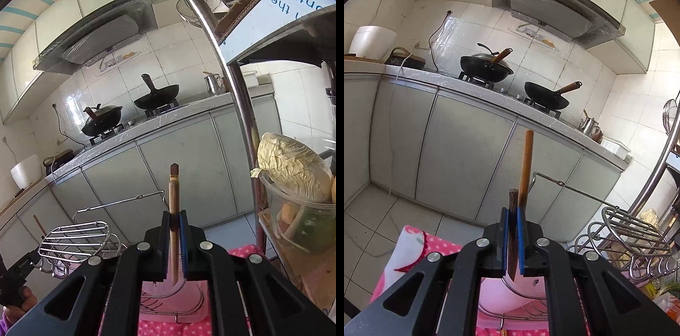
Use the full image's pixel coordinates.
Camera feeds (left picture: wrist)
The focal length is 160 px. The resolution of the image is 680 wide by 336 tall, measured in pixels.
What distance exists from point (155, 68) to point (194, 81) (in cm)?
33.1

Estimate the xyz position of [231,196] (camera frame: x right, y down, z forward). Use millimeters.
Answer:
(376, 168, 875)

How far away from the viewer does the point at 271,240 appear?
26.0 cm

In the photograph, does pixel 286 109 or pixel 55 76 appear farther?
pixel 55 76

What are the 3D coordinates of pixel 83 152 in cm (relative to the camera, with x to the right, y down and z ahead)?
(-50.1, -9.6, 85.4)

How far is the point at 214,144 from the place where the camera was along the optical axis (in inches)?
30.05

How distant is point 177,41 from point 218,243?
153.7cm

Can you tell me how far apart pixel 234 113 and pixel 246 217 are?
67.7cm

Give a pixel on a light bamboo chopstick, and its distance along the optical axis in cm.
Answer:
(174,207), 11.6 cm

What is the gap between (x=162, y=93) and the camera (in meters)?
0.85

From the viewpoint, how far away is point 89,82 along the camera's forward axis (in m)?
1.16

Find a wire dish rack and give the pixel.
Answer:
(78, 240)

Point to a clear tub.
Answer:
(315, 207)

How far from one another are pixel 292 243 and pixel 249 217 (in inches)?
31.77

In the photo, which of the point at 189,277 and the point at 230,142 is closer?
the point at 189,277

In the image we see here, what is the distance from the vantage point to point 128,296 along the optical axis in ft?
0.14

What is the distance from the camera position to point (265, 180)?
8.78 inches

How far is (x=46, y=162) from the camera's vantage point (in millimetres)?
1050

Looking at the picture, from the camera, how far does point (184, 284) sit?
0.15 metres

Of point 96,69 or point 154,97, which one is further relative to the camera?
point 96,69
